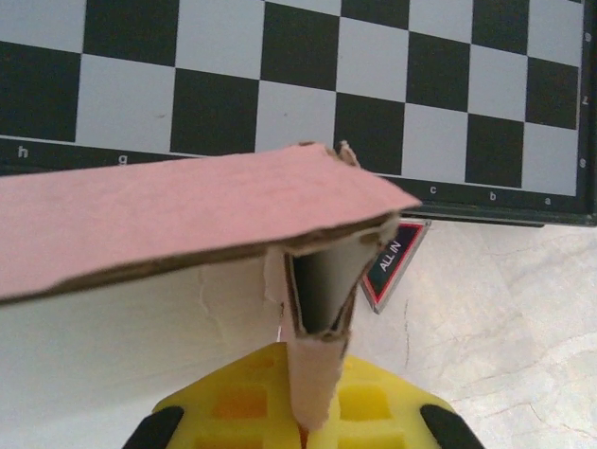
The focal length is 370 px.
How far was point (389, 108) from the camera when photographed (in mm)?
198

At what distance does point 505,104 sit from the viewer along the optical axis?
0.713 ft

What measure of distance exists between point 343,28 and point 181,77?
0.287 ft

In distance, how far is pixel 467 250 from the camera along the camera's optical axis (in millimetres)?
257

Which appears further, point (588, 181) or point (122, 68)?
point (588, 181)

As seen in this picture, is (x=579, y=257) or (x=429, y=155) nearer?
(x=429, y=155)

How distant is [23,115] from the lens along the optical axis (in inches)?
6.14

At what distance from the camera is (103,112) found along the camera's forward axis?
0.164 metres

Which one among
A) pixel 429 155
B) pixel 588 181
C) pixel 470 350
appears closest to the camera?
pixel 429 155

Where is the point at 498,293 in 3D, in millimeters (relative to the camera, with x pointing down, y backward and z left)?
(49, -263, -141)

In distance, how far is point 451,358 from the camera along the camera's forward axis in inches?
9.95

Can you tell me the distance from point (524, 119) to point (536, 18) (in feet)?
0.205

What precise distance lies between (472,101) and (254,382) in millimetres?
203

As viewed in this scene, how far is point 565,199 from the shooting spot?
0.228 metres

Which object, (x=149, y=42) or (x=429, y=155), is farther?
(x=429, y=155)

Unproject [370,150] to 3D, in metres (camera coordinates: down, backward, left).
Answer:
(-0.039, -0.196, -0.038)

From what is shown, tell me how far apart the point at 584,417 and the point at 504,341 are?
0.094 m

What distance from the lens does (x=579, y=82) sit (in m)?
0.231

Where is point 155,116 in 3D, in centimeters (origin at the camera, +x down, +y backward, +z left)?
(-4.9, -16.9, 6.5)

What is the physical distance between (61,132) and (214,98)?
0.223 ft

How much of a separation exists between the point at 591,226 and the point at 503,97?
100mm

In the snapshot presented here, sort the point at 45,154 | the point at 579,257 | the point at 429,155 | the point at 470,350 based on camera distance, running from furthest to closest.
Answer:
the point at 579,257 → the point at 470,350 → the point at 429,155 → the point at 45,154

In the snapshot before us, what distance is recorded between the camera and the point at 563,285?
278mm
